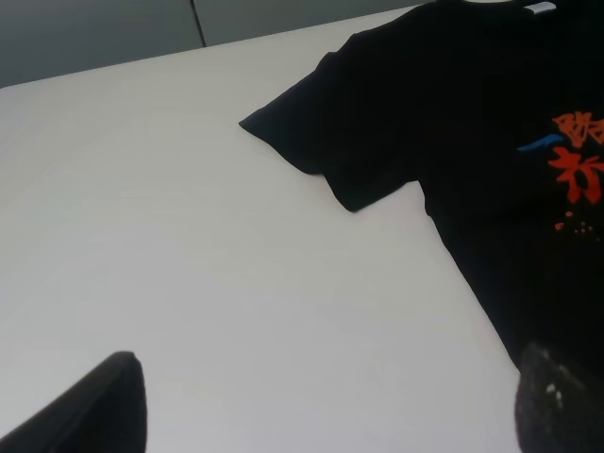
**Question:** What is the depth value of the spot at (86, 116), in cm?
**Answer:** 59.0

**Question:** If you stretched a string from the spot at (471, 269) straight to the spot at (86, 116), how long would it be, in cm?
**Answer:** 40.8

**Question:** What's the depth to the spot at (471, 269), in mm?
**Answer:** 425

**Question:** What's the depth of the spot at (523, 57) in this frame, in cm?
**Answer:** 56.5

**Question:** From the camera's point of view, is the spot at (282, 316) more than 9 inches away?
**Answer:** Yes

